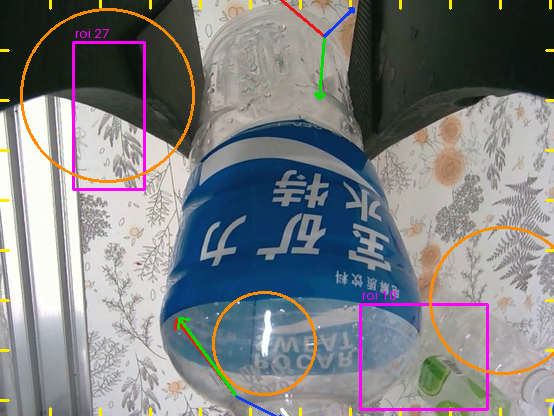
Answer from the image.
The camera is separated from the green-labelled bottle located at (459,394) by 13.8 inches.
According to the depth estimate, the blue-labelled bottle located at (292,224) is 2.5 inches from the camera.
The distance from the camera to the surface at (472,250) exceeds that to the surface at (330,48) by 11.7 inches.
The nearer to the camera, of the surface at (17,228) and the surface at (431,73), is the surface at (431,73).
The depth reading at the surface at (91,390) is 12.9 inches.
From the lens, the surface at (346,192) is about 2.8 inches away.
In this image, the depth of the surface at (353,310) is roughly 2.4 inches.
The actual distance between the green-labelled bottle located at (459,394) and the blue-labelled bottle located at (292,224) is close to 15.5 inches.
